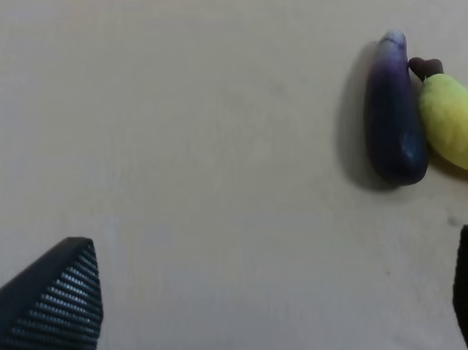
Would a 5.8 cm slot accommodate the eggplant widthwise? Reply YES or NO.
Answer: YES
